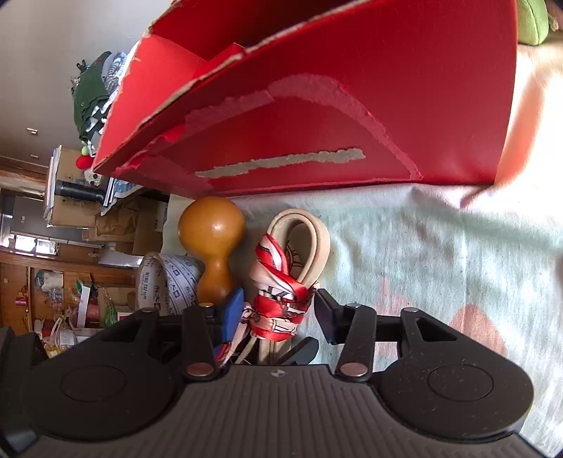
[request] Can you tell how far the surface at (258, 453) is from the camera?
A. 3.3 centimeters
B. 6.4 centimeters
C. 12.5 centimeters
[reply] A
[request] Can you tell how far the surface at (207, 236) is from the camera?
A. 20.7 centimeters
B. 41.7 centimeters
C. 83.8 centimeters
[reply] A
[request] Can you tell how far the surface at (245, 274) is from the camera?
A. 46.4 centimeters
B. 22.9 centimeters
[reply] B
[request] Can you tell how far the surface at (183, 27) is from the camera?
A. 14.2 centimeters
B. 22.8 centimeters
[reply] B
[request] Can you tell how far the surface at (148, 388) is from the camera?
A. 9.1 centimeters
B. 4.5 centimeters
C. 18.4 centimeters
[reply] B
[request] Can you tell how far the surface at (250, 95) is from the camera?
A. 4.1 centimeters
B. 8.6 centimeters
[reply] B
